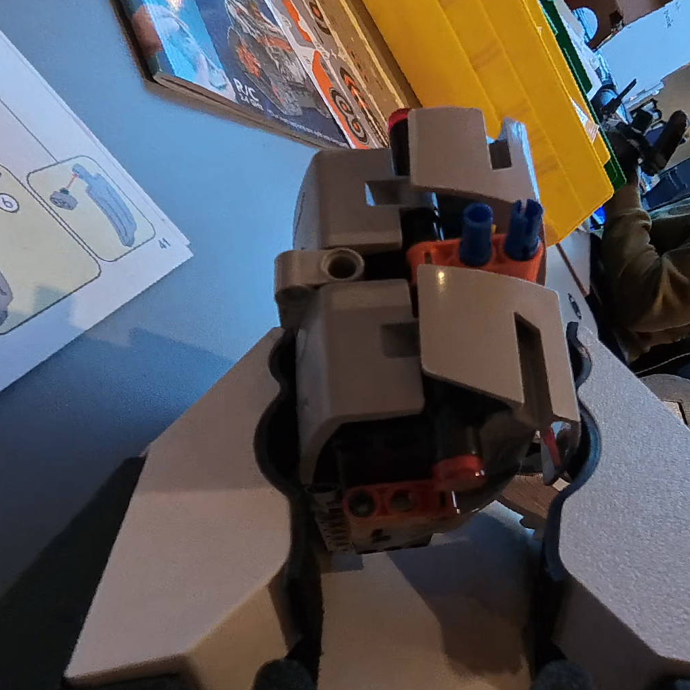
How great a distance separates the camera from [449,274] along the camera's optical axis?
0.086 m

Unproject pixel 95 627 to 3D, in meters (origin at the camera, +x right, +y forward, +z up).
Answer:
(-0.029, 0.070, -0.034)

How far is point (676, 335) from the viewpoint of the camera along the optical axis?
1050 mm

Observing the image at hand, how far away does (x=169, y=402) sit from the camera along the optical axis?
0.157m

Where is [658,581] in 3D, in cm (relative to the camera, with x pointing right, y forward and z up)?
(4.0, 6.2, -3.0)

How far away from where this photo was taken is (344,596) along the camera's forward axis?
0.172 metres

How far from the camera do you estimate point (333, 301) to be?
92 mm

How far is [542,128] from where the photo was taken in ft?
1.350

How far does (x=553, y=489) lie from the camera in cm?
17.8

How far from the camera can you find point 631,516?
0.235 ft

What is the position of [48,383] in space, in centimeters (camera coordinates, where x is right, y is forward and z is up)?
(-6.5, 13.7, -1.0)

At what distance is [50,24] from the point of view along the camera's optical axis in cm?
18.7
